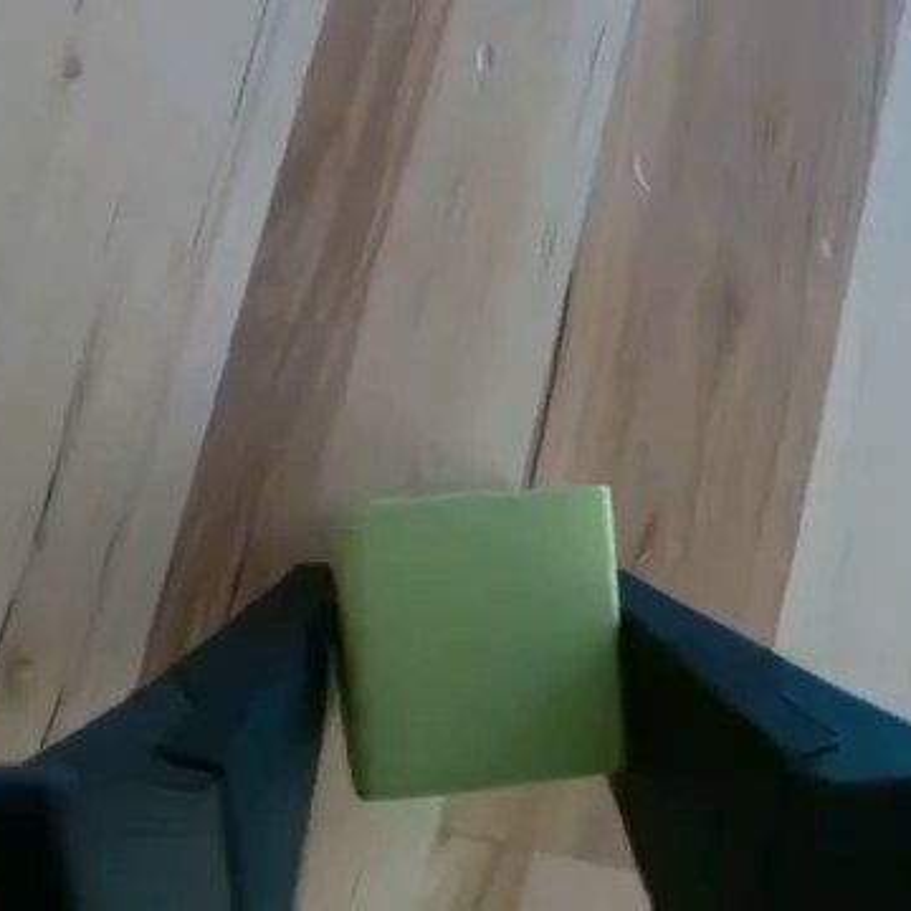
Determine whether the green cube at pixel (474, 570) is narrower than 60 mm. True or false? true
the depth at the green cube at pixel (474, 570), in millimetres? 88 mm
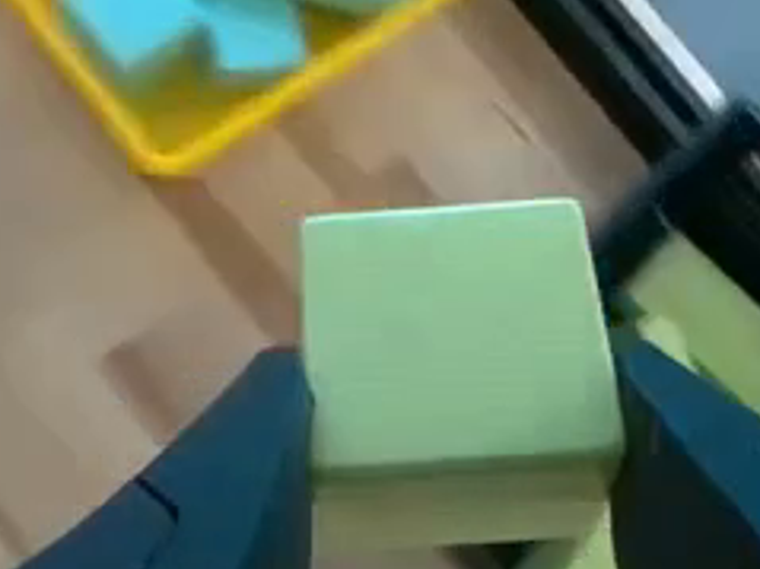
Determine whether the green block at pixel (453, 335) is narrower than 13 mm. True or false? false
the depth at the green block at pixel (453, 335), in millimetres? 100 mm
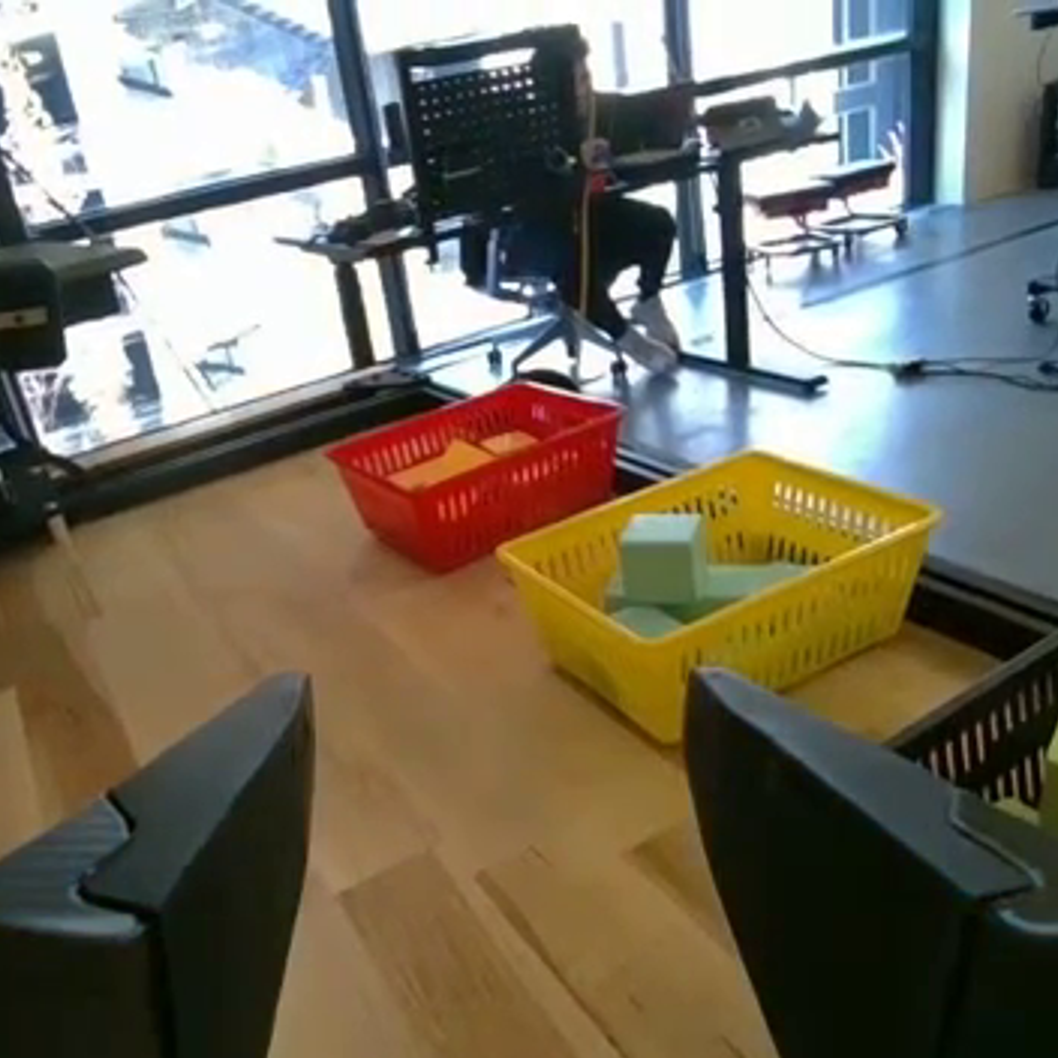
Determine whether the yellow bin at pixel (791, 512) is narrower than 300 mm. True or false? true
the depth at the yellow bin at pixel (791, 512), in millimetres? 465 mm
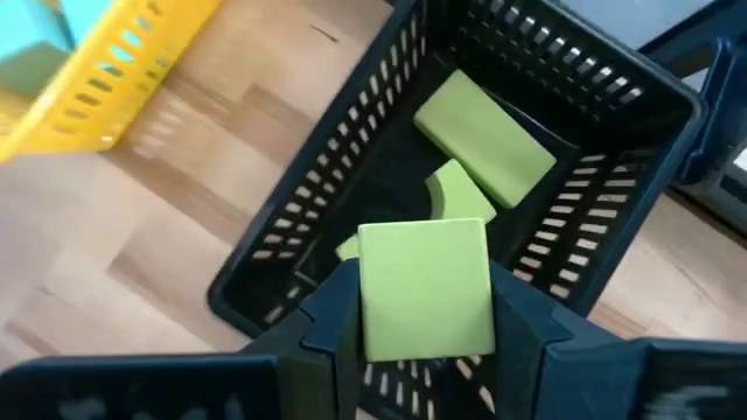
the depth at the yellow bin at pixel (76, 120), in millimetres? 141 mm
